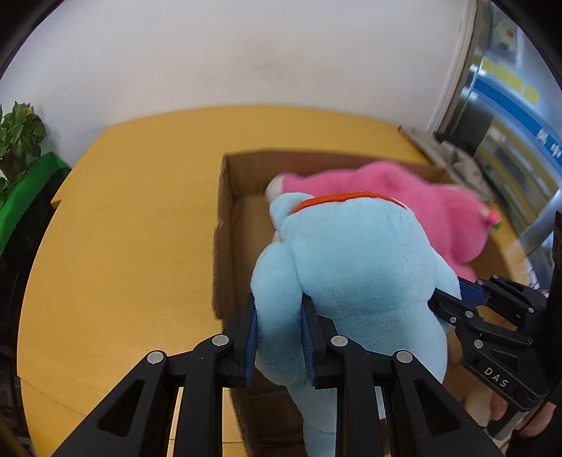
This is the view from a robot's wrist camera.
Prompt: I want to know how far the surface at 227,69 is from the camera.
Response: ~484 mm

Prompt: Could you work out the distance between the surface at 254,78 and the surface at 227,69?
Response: ~90 mm

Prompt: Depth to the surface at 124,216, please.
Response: ~289 mm

